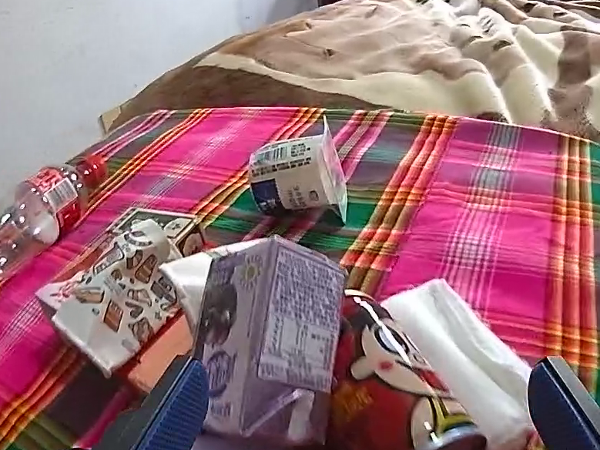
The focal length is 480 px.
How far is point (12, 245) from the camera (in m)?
0.301
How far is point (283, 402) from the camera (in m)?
0.151
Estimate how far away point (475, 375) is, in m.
0.195
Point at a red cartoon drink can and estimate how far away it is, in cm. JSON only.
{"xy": [407, 441], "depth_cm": 14.5}
